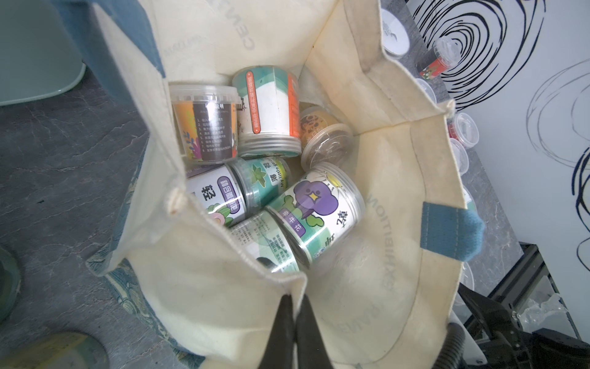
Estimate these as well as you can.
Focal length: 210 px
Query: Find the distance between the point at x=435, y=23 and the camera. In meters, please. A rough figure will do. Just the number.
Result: 0.58
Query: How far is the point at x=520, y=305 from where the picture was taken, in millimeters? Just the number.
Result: 441
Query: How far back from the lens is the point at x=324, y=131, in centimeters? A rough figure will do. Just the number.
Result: 22
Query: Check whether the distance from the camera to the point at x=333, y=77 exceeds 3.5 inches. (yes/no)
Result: Yes
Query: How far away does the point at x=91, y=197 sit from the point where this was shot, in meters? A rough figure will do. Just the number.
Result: 0.22
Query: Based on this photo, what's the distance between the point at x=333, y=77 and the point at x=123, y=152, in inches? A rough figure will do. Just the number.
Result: 10
